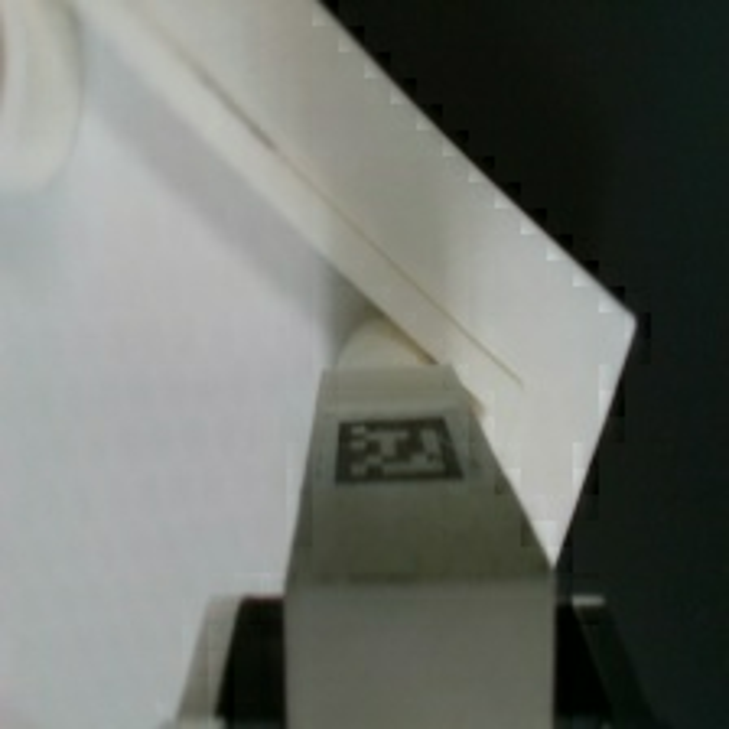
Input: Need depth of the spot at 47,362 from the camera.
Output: 5.9 inches
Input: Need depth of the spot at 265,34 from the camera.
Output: 4.6 inches
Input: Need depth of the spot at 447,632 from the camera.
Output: 2.4 inches
